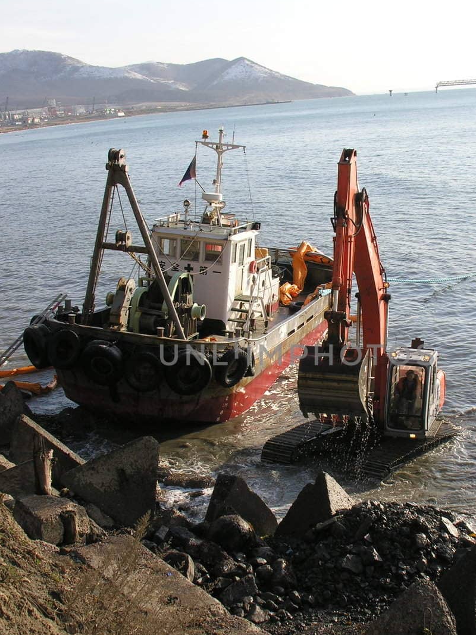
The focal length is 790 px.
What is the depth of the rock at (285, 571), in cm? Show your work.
Edges: (283, 559), (283, 587)
Physical size ≈ 31.3 cm
Size in the image = 587 - 559 = 28 px
Depth = focal length × physical size / size in the image = 790 × 31.3 / 28 = 883.1 cm
